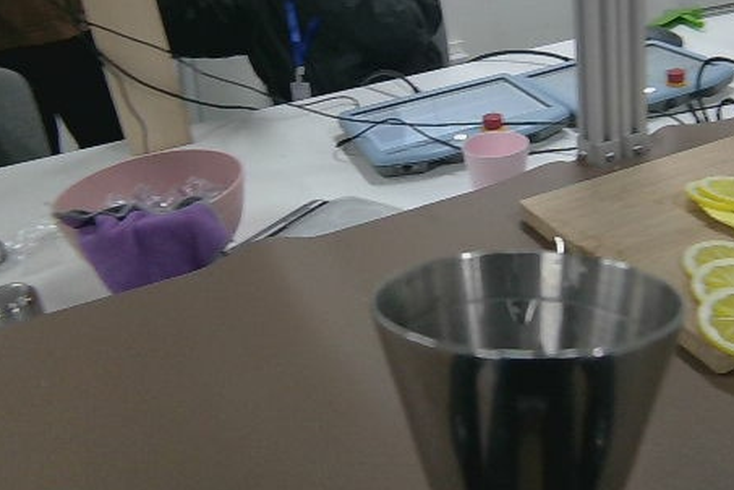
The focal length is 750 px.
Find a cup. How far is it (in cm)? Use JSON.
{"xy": [529, 356], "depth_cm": 9.3}
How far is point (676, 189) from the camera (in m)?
0.642
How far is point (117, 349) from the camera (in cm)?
53.4
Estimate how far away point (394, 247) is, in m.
0.631
